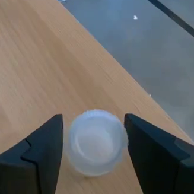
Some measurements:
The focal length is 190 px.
Tell me the sideways distance I'd have to cover to line up with the white-capped jar located at (92, 141). I need it in mm. Answer in JSON. Positive means left.
Answer: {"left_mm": 3}
